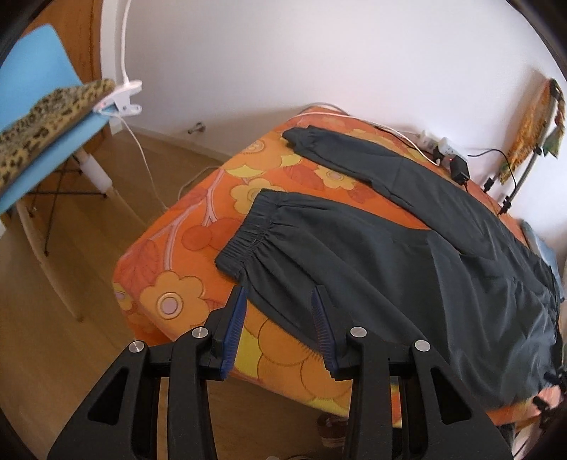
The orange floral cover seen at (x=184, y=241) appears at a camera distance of 202 millimetres.
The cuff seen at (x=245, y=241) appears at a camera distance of 198 millimetres.
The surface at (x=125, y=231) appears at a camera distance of 594 millimetres.
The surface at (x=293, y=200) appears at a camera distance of 237 millimetres.
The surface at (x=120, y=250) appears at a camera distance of 547 millimetres.
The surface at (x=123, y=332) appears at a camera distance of 407 millimetres.
